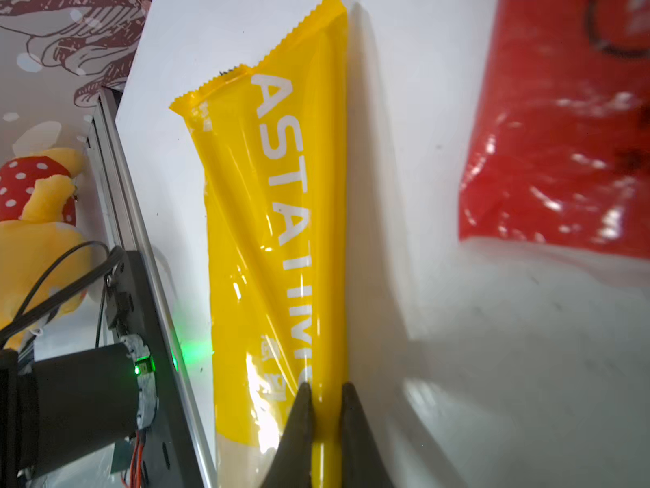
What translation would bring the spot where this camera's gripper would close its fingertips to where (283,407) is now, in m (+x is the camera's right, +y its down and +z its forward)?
(-0.018, 0.017, 0.025)

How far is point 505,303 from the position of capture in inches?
3.07

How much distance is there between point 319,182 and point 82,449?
21.6 centimetres

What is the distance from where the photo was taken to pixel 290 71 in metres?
0.109

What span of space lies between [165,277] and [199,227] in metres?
0.063

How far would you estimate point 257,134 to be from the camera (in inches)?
4.68

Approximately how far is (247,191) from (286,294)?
4.7 centimetres

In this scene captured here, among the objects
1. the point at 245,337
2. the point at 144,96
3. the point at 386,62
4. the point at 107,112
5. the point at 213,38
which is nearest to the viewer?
the point at 386,62

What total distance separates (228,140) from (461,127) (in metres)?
0.100

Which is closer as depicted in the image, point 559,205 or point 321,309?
point 559,205

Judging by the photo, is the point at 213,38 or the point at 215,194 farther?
the point at 213,38

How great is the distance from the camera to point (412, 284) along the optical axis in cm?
9.4

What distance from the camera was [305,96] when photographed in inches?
4.15

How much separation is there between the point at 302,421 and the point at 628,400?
0.079m

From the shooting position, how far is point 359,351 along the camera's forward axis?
10.7 centimetres

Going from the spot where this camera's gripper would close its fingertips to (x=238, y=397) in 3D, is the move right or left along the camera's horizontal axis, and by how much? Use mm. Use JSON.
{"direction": "left", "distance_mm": 43}

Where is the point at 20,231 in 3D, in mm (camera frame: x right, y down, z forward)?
(-298, -12, 270)

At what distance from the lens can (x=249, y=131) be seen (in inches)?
4.77

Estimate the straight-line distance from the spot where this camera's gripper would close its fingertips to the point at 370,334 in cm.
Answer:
2.6

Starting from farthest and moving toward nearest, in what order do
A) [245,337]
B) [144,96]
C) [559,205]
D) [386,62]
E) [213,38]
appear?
[144,96], [213,38], [245,337], [386,62], [559,205]

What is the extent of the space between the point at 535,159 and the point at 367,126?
57 millimetres

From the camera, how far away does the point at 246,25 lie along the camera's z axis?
0.488ft

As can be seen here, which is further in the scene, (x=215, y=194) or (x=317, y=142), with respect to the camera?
(x=215, y=194)

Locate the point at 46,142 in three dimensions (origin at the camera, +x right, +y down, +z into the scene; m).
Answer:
(-0.349, -0.119, 0.345)

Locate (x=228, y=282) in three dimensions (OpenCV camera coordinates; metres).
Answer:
(-0.048, 0.018, 0.137)

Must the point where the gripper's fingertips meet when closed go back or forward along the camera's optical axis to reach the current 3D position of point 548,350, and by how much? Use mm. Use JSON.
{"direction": "back", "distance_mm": 23}

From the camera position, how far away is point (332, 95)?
99 mm
